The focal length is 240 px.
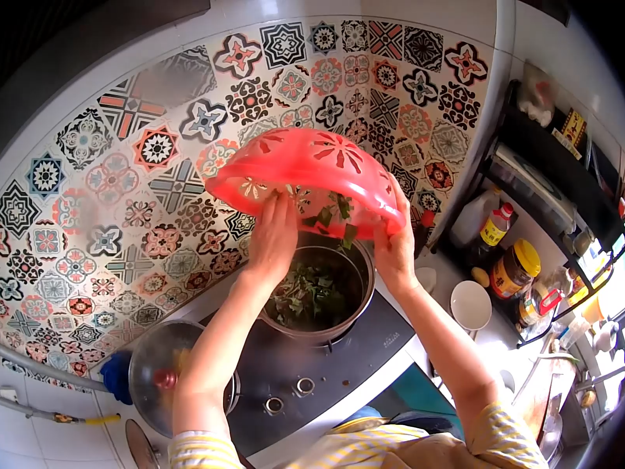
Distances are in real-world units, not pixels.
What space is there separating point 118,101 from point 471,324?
0.93 m

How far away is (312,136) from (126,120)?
322 millimetres

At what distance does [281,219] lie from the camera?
35.7 cm

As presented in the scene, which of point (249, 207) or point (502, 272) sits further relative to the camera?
point (502, 272)

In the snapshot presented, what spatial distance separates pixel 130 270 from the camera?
1.495 ft

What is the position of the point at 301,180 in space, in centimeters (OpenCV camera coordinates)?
(-0.9, -4.6, 19.9)

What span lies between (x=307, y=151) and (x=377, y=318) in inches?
20.85

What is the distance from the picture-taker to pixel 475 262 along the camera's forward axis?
63.6 cm

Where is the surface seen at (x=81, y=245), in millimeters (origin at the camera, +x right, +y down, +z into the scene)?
(-467, 14, 321)

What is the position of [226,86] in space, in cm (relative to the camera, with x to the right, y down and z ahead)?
(-15.0, -27.7, 36.4)

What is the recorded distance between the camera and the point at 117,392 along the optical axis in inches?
17.79

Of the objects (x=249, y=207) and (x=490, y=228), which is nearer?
(x=249, y=207)

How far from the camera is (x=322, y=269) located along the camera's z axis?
1.871 ft

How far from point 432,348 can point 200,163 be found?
1.692 feet

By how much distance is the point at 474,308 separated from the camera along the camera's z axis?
1.760 feet

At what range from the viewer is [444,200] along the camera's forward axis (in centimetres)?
57.5

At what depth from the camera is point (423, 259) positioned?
72.1cm

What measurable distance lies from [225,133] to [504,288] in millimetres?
842

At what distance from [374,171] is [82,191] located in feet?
1.56

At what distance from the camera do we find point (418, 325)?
0.29m
